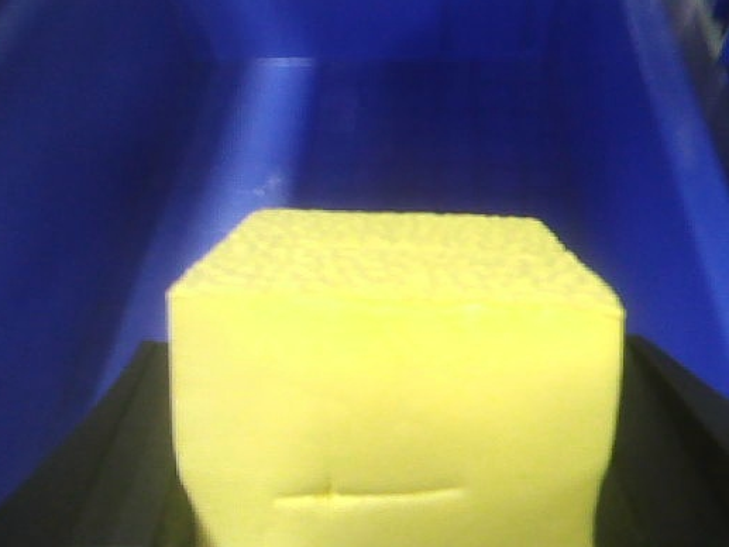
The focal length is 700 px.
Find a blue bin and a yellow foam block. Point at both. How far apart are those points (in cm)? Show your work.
Blue bin: pixel (405, 121), depth: about 56.4 cm
Yellow foam block: pixel (396, 389), depth: about 7.8 cm
Difference across the image: about 8.3 cm
Depth difference = 56.4 - 7.8 = 48.6 cm
Straight-line distance = sqrt(difference across the image^2 + depth difference^2) = sqrt(8.3^2 + 48.6^2) = 49.3 cm
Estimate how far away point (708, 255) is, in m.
0.264
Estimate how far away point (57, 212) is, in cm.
40.0
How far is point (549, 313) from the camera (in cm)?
7.8
